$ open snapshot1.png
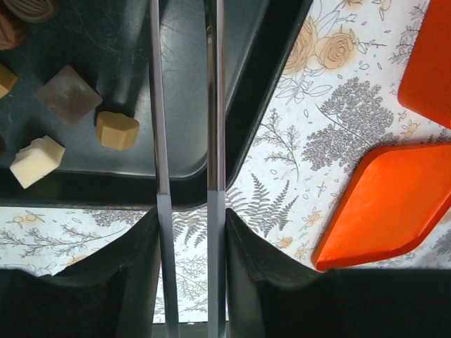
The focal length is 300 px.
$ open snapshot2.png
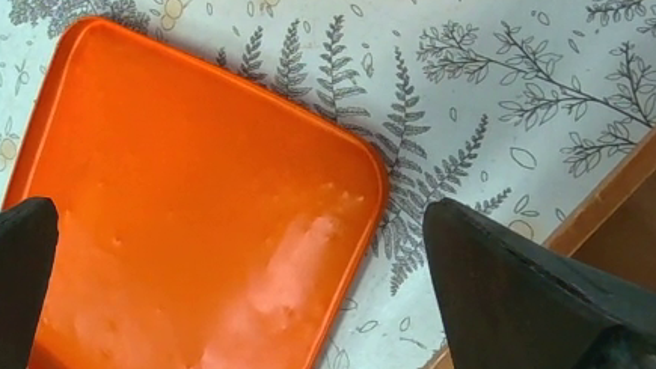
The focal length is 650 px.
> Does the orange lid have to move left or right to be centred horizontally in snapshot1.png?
left
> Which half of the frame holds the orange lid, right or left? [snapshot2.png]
left
